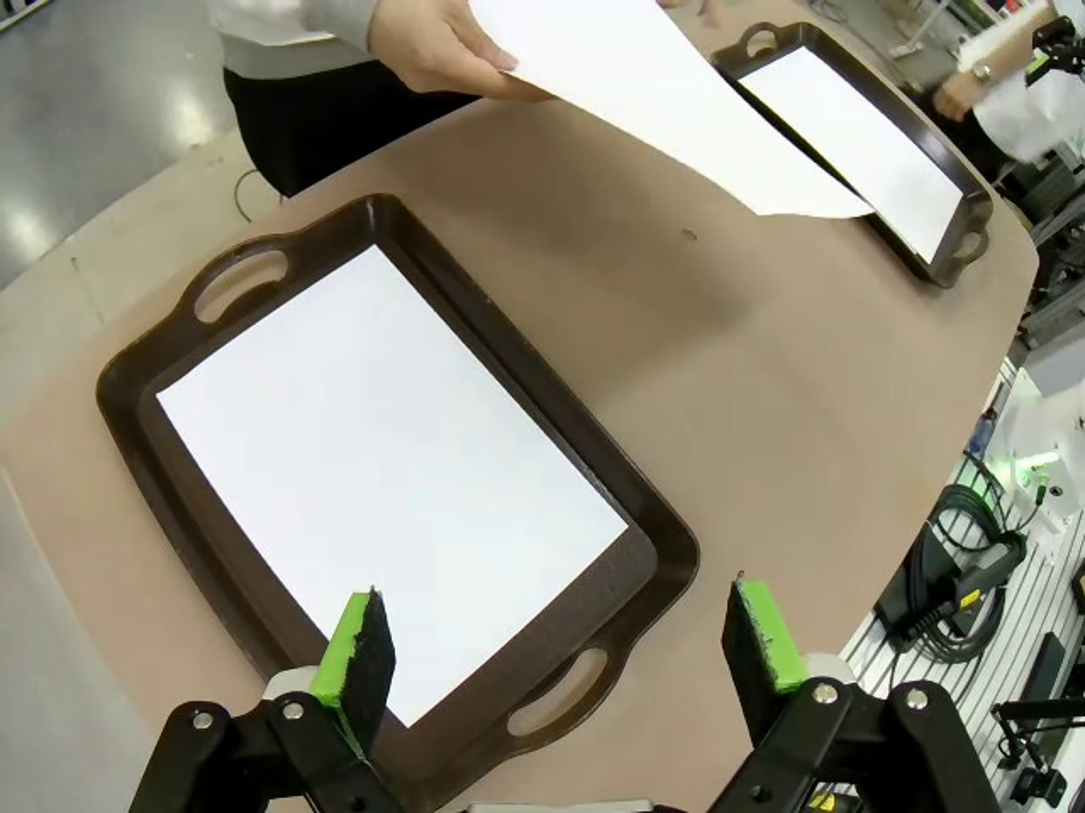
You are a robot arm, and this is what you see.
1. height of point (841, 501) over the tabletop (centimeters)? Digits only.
0.0
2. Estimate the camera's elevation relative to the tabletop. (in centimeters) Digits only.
42.7
